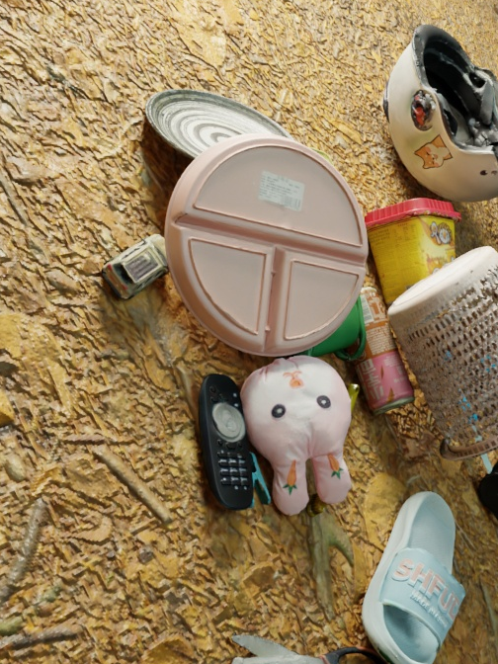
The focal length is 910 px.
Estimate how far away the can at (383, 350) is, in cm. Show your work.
Opposite edges: (361, 289), (400, 406)
True span: about 14.9 cm
Span in the image = sqrt((400 - 361)^2 + (406 - 289)^2) = 123 px
Depth = focal length * true span / span in the image = 910 * 14.9 / 123 = 110.2 cm
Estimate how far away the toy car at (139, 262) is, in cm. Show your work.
Opposite edges: (105, 279), (164, 240)
True span: about 6.8 cm
Span in the image = sqrt((164 - 105)^2 + (279 - 240)^2) = 71 px
Depth = focal length * true span / span in the image = 910 * 6.8 / 71 = 87.2 cm
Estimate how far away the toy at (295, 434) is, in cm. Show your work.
Opposite edges: (296, 355), (296, 514)
True span: about 16.3 cm
Span in the image = 514 - 355 = 159 px
Depth = focal length * true span / span in the image = 910 * 16.3 / 159 = 93.3 cm
